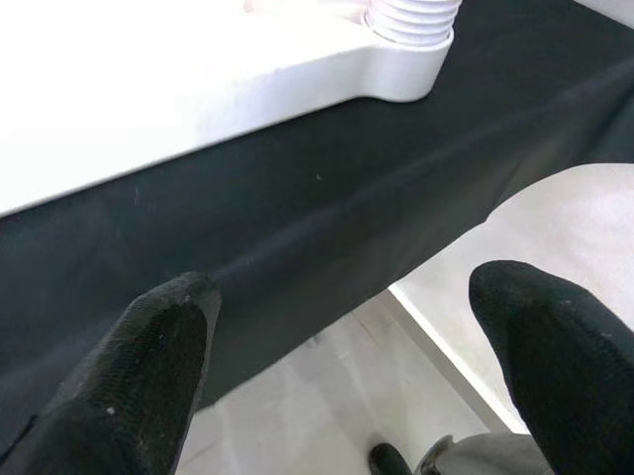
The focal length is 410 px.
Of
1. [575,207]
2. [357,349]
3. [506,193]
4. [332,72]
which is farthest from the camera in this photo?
[357,349]

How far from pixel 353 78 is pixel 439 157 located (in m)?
0.07

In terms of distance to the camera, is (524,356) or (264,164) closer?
(524,356)

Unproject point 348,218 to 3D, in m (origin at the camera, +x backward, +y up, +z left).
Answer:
(-0.227, 0.010, -0.015)

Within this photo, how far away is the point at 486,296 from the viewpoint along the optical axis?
0.09m

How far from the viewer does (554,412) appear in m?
0.07

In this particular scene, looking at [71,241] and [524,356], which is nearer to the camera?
[524,356]

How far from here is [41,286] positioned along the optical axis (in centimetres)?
18.6

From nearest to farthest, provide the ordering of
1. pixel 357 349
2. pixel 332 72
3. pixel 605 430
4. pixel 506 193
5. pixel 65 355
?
pixel 605 430, pixel 65 355, pixel 332 72, pixel 506 193, pixel 357 349

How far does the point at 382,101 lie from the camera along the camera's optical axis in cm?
27.5

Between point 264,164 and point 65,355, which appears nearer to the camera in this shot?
point 65,355

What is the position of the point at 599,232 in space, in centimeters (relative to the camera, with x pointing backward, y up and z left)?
(-45.8, 0.3, -32.2)

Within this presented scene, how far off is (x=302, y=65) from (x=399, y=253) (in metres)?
0.14

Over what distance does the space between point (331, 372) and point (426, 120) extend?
2.246ft

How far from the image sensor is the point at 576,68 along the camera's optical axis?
337 mm

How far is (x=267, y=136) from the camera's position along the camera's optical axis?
0.25 meters

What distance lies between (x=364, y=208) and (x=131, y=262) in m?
0.13

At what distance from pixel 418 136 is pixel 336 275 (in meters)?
0.11

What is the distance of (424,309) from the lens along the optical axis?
84.1 cm

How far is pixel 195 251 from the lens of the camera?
0.672ft

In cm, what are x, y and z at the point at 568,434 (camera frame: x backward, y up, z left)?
(-6.6, -3.4, -4.1)

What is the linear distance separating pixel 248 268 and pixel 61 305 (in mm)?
87

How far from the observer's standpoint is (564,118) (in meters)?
0.31
